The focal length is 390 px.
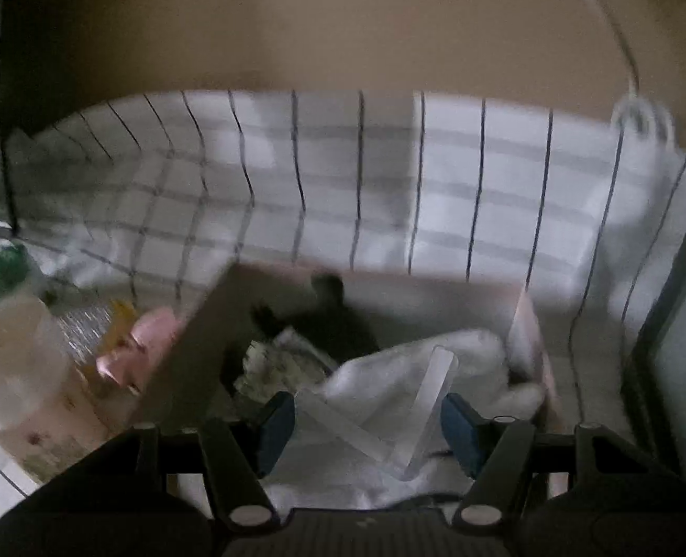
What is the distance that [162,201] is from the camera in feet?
1.067

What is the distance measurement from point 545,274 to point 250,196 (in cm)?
24.7

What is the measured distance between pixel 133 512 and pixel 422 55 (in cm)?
29.6

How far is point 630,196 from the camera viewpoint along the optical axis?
0.202m

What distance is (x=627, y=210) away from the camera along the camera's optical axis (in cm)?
20.8

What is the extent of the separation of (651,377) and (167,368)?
0.989 ft

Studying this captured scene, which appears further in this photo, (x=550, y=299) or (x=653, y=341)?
(x=550, y=299)

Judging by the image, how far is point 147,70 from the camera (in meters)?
0.307

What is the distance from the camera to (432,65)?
0.249 m

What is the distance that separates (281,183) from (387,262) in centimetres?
10.6

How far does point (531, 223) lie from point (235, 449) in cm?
25.2

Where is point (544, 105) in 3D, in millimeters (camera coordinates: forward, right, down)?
(236, 142, -128)

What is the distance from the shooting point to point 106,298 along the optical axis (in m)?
0.324

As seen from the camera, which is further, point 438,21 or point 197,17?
point 197,17

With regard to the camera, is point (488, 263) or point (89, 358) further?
point (488, 263)

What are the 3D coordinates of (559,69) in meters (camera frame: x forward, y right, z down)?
(0.219, 0.149, -0.153)

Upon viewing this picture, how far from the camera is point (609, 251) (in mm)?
230

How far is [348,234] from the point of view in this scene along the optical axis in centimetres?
32.1

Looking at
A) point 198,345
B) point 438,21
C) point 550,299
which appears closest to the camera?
point 198,345

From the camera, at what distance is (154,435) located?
0.252 ft

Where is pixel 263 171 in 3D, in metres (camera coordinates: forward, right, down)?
(0.302, -0.064, -0.086)

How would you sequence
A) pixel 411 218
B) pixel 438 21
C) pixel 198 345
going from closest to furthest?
pixel 198 345 < pixel 438 21 < pixel 411 218
